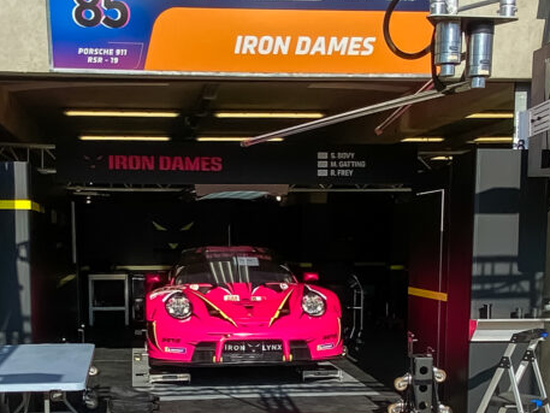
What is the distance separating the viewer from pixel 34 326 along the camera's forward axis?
4773 millimetres

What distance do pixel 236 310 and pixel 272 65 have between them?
2443 millimetres

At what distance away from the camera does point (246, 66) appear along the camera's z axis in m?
4.51

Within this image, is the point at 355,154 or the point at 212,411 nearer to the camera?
the point at 212,411

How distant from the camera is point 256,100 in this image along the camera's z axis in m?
5.93

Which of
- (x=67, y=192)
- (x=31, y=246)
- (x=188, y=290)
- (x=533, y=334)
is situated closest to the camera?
(x=533, y=334)

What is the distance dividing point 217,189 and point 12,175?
8.34 feet

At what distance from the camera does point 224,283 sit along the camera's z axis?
607cm

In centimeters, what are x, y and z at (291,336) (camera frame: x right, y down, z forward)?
(15, 125, 546)

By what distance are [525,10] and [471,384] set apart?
3000mm

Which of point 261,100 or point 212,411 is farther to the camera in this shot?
point 261,100

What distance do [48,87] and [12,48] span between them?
0.69 meters

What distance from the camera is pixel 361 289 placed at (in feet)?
26.0

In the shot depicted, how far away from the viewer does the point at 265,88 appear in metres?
5.29

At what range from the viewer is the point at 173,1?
4.35m

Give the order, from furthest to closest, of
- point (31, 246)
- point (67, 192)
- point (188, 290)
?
1. point (67, 192)
2. point (188, 290)
3. point (31, 246)

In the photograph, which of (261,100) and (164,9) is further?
(261,100)

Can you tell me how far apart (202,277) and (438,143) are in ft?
16.9

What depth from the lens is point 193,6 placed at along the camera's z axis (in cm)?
438

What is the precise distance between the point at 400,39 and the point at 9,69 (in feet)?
10.1

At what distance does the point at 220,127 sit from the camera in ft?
24.8

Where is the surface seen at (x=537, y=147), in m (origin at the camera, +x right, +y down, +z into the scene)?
(2.00, -0.45, 4.49)

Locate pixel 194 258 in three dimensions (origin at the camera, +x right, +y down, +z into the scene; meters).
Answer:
(-1.03, 0.65, 7.07)
